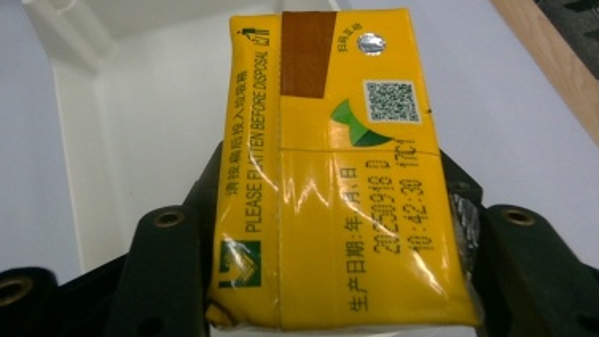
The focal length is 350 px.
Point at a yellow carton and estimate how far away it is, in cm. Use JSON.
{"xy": [335, 256], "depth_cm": 6.7}
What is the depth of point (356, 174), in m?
0.07
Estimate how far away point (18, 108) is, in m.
0.28
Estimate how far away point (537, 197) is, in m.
0.28
